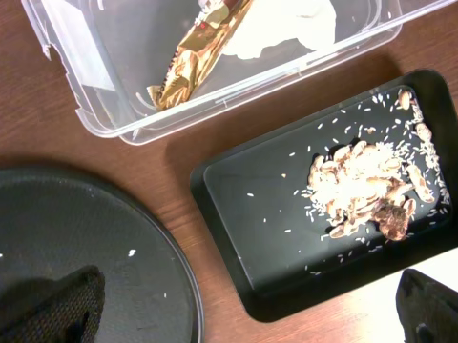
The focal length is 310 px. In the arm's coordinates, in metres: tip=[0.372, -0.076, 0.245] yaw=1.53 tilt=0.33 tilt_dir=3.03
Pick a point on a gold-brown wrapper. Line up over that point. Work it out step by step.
Gold-brown wrapper: at (203, 43)
Where the gripper would land: (244, 179)
Error right in the image ≈ -0.037 m
Error up in the image ≈ 0.132 m
Image right, in the arm's axes = (cos(yaw), sin(yaw)) = (cos(1.53), sin(1.53)) = (0.041, 0.999)
Image up, in the arm's axes = (-sin(yaw), cos(yaw)) = (-0.999, 0.041)
Move = error right × image right + error up × image up = -0.037 × (0.041, 0.999) + 0.132 × (-0.999, 0.041) = (-0.133, -0.032) m
Target = tip + move = (0.372, -0.076) + (-0.133, -0.032) = (0.239, -0.108) m
Length of the move = √((-0.133)² + (-0.032)²) = 0.137 m
Already lined up (within 0.02 m)? 0.137 ≥ 0.02, so no
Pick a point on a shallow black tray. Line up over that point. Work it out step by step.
Shallow black tray: at (275, 256)
Where the gripper would land: (244, 179)
Error right in the image ≈ 0.037 m
Error up in the image ≈ -0.090 m
Image right, in the arm's axes = (cos(yaw), sin(yaw)) = (cos(1.53), sin(1.53)) = (0.041, 0.999)
Image up, in the arm's axes = (-sin(yaw), cos(yaw)) = (-0.999, 0.041)
Move = error right × image right + error up × image up = 0.037 × (0.041, 0.999) + (-0.090) × (-0.999, 0.041) = (0.091, 0.033) m
Target = tip + move = (0.372, -0.076) + (0.091, 0.033) = (0.463, -0.043) m
Length of the move = √(0.091² + 0.033²) = 0.097 m
Already lined up (within 0.02 m)? 0.097 ≥ 0.02, so no
